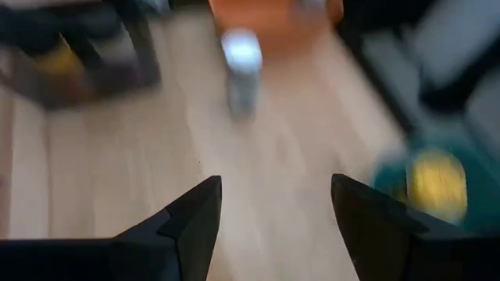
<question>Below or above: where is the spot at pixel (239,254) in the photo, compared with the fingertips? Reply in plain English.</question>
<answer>In the photo, the spot at pixel (239,254) is below the fingertips.</answer>
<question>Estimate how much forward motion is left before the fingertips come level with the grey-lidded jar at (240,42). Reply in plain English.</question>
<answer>To be level with the grey-lidded jar at (240,42), the gripper must still advance 225mm.</answer>
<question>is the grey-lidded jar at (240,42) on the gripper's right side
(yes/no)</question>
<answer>No</answer>
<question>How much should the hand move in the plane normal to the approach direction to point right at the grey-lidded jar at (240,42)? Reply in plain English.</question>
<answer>In the tool frame, pointing the fingers straight at the grey-lidded jar at (240,42) calls for a shift of 25mm left and 60mm up.</answer>
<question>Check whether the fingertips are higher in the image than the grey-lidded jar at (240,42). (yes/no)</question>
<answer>No.</answer>
